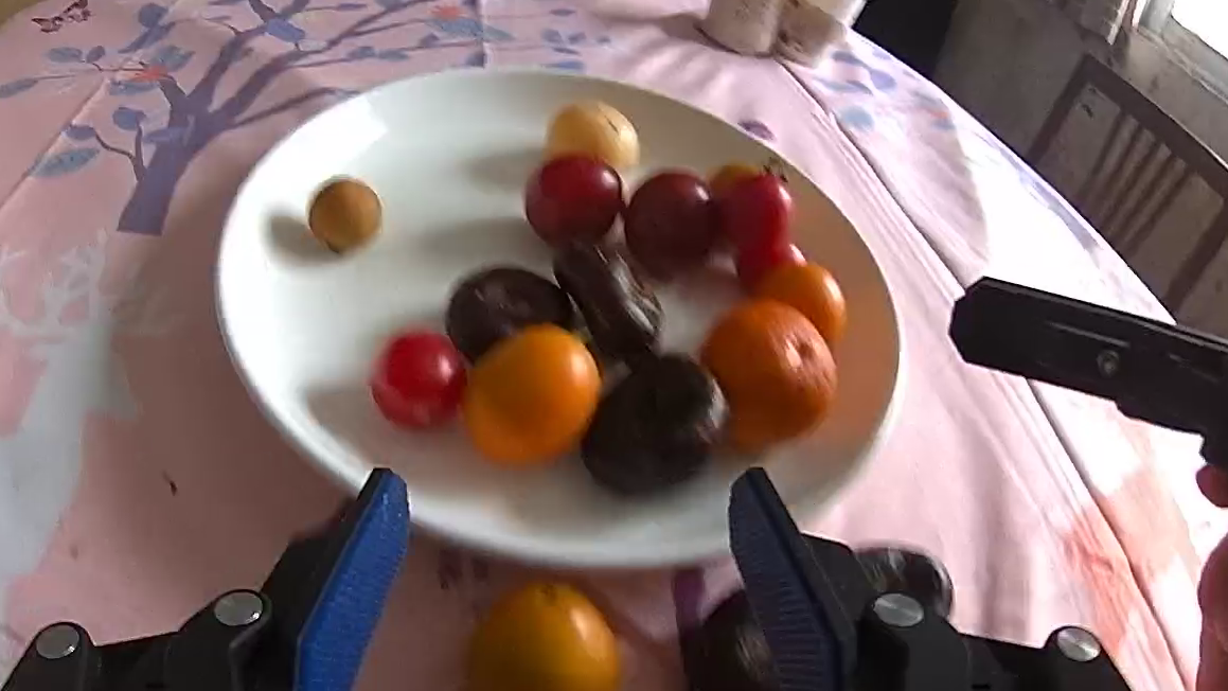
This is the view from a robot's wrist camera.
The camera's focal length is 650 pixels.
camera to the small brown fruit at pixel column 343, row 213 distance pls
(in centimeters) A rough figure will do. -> 23
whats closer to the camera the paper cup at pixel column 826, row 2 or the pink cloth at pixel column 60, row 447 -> pink cloth
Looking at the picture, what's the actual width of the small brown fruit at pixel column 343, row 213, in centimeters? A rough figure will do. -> 3
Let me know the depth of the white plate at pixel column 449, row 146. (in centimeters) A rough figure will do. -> 29
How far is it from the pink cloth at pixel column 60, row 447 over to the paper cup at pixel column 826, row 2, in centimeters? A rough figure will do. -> 59
